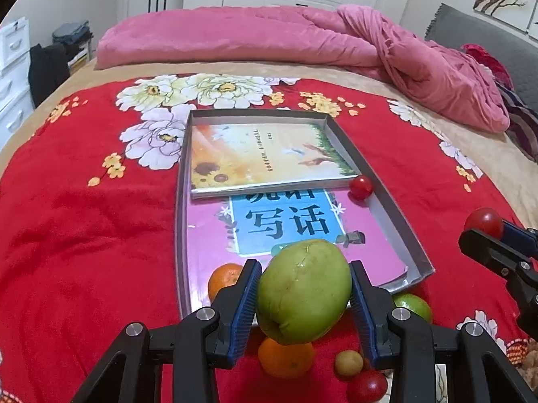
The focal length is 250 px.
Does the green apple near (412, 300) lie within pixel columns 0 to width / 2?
No
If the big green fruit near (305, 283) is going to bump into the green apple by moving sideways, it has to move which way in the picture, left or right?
Right
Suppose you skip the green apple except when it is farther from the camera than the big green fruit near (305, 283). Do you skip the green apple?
No
